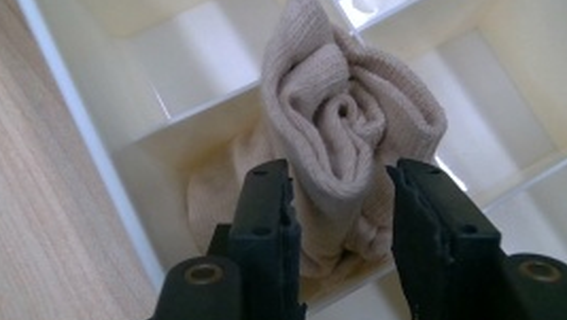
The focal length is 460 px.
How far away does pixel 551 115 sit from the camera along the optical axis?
0.159 m

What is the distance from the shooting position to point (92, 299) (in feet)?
0.509

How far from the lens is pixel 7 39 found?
0.176 metres

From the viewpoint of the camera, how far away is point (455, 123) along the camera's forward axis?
0.167m

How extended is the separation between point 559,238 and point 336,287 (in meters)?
0.084

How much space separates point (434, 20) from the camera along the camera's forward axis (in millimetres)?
146

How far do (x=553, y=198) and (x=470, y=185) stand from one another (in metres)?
0.030

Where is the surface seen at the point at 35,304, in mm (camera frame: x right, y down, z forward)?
(-82, 48, 155)

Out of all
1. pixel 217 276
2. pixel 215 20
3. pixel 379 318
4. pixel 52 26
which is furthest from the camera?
pixel 215 20

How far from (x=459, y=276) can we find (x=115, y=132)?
0.254 feet

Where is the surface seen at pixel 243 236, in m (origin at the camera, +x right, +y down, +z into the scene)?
(-0.006, 0.011, 0.069)

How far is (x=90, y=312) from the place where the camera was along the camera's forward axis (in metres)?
0.154

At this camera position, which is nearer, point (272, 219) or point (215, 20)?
point (272, 219)

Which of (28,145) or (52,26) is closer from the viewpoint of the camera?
(52,26)

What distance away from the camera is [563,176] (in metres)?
0.160

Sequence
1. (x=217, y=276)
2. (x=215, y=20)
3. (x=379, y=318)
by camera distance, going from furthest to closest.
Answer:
1. (x=215, y=20)
2. (x=379, y=318)
3. (x=217, y=276)

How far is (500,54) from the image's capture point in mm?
169

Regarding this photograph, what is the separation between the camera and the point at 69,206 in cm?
16.2

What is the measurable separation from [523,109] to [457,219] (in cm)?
11.8

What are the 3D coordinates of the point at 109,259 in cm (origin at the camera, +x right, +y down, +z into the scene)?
(-5.9, 3.4, 15.8)

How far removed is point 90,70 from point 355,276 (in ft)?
0.287

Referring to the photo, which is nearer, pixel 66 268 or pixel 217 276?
pixel 217 276

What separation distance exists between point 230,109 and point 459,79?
0.093m
